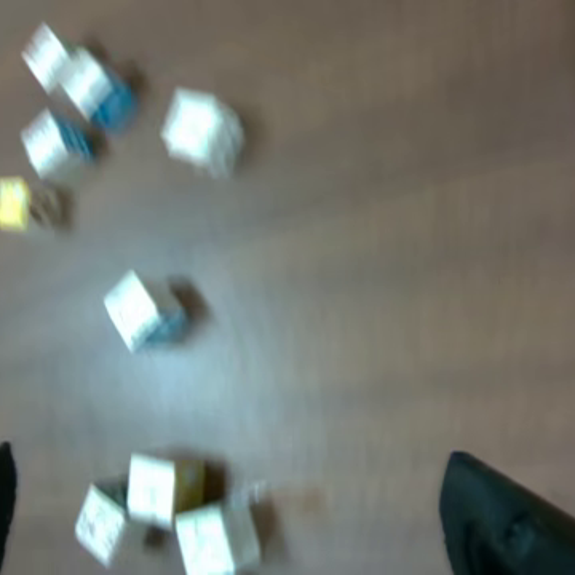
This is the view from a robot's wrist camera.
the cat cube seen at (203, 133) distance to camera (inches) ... 11
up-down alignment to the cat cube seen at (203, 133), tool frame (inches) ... 1 up
